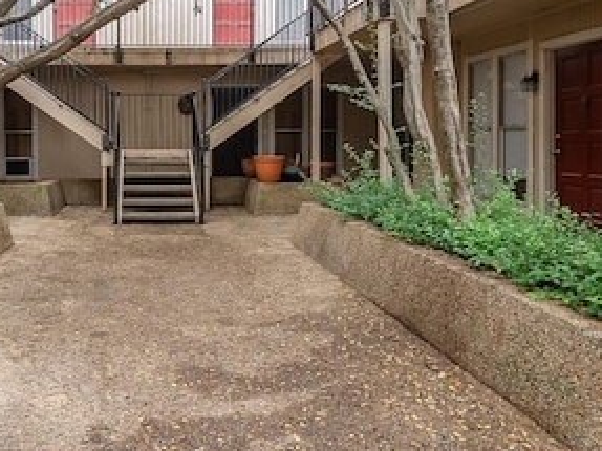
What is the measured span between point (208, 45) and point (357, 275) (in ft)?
27.8

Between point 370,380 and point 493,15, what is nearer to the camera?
point 370,380

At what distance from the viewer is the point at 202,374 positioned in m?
3.39

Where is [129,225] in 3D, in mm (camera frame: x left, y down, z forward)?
(2316, 8, 8476)

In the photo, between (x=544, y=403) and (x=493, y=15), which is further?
(x=493, y=15)

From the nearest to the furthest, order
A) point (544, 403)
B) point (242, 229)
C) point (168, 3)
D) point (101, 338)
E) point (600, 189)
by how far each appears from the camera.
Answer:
1. point (544, 403)
2. point (101, 338)
3. point (600, 189)
4. point (242, 229)
5. point (168, 3)

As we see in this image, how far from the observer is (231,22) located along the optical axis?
12964mm

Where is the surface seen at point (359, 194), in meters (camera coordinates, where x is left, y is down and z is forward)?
(-0.49, -0.31, 6.18)

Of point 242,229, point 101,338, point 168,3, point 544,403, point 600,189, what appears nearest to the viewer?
point 544,403

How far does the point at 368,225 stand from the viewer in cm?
557

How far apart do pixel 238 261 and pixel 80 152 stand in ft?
22.3

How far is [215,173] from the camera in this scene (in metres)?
13.3

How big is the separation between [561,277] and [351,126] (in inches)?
382

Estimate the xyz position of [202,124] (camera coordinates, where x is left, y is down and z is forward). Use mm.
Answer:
(1707, -1735, 10935)

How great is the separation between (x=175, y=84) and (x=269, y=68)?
6.30ft

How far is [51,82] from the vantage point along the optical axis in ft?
34.6

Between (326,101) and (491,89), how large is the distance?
4.35 metres

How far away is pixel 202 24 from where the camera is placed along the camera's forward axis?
40.7ft

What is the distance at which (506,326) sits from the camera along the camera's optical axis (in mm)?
3271

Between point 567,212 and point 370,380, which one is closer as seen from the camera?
point 370,380

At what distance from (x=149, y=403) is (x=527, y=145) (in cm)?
618

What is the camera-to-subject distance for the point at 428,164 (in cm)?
522

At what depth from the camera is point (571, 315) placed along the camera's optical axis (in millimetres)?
2958
